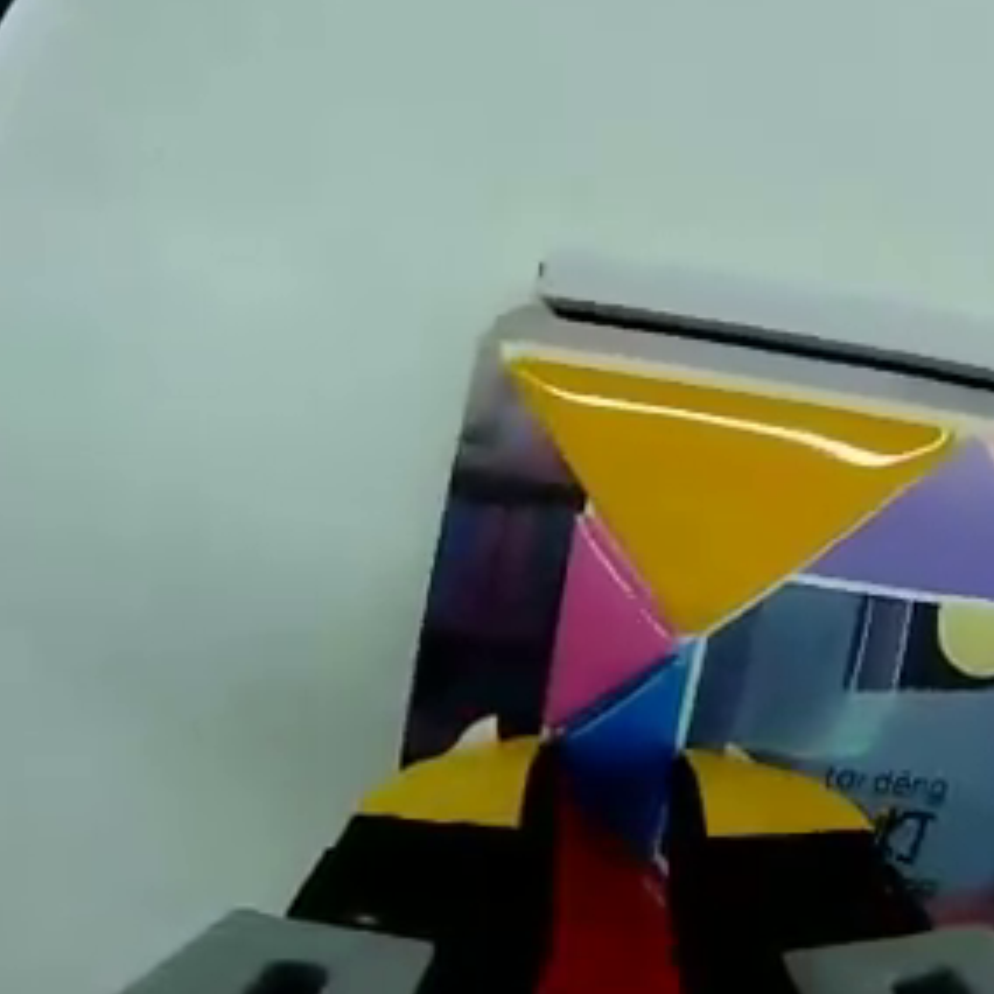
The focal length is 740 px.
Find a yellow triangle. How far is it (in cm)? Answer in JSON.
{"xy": [722, 488], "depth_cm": 13.0}
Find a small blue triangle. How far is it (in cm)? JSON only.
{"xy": [621, 747], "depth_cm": 12.4}
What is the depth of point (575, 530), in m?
0.133
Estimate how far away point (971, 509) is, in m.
0.123
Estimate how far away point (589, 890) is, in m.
0.119
